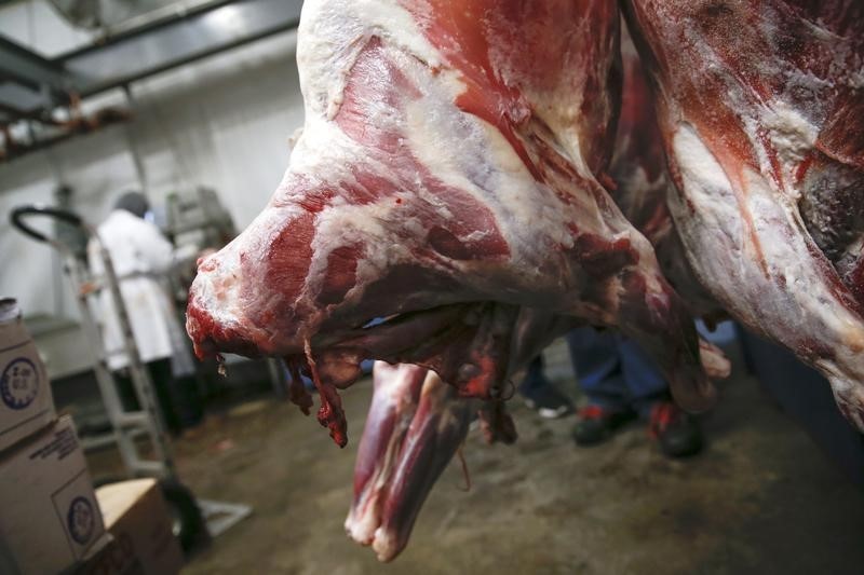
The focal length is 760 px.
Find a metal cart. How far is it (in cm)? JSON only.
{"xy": [140, 383], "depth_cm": 263.8}
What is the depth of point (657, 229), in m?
1.473
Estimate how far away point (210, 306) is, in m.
1.186
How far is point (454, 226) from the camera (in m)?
1.209
